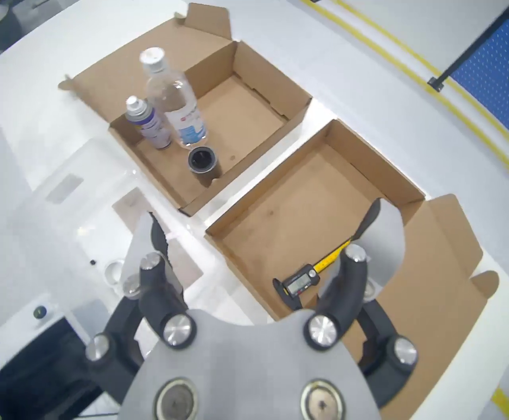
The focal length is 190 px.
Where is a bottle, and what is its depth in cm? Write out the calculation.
Position in the image: (170, 92)
Endpoints: (155, 107), (191, 87)
Size in pixels = √((191 - 155)² + (107 - 87)²) = 41 px
Actual size ≈ 6.1 cm
Distance from the camera = focal length · actual size / size in pixels = 190 · 6.1 / 41 = 28.3 cm
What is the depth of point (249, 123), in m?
0.411
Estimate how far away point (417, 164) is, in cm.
137.0
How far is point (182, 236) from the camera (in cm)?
34.7
